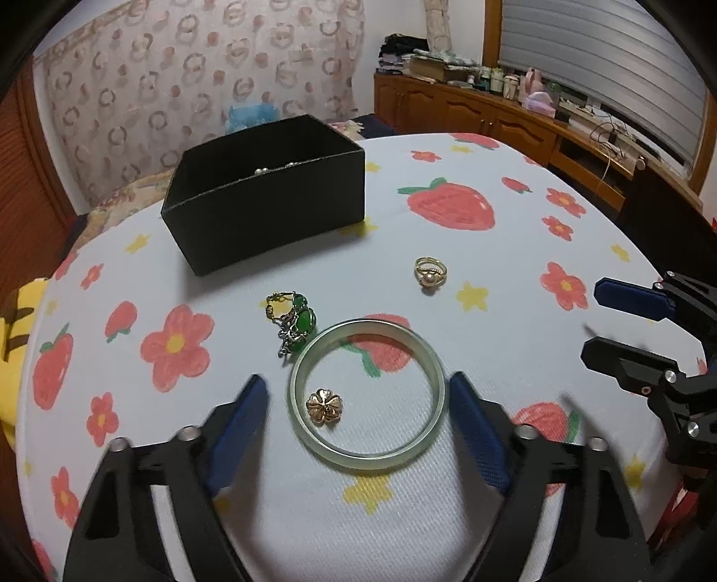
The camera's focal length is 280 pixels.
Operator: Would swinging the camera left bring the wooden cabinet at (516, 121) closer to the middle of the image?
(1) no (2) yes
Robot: (1) no
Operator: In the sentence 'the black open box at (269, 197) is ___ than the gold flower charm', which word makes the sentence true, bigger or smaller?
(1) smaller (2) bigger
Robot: (2) bigger
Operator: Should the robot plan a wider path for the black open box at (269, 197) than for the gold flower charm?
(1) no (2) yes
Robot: (2) yes
